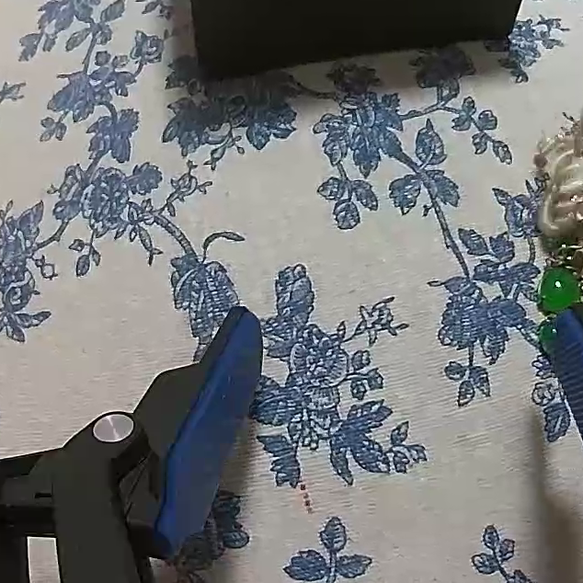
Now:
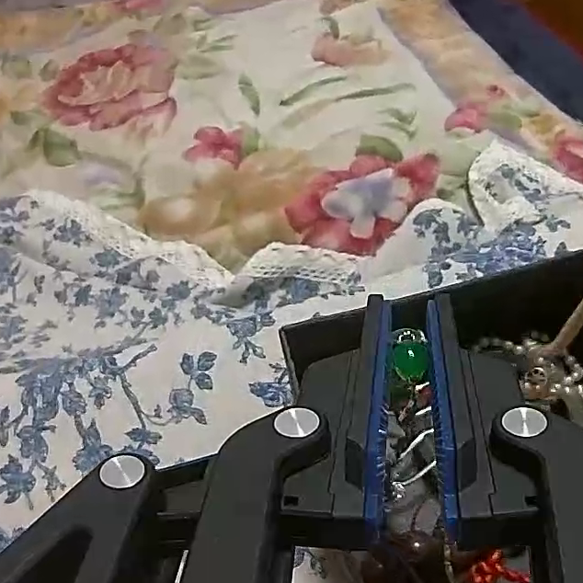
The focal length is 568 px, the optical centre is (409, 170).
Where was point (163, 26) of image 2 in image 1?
out of view
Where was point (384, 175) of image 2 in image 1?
out of view
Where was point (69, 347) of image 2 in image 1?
[15, 60]
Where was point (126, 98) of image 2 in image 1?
out of view
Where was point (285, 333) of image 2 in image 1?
out of view
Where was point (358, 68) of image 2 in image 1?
out of view
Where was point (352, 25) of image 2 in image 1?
out of view
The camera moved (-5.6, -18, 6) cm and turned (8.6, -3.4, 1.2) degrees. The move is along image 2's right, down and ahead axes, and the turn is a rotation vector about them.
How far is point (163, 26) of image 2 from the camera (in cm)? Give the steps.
Same point in image 1: out of view, so can't triangulate
Estimated depth ≈ 106.1 cm
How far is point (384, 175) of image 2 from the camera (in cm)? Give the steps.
Same point in image 1: out of view, so can't triangulate
Estimated depth ≈ 73.4 cm
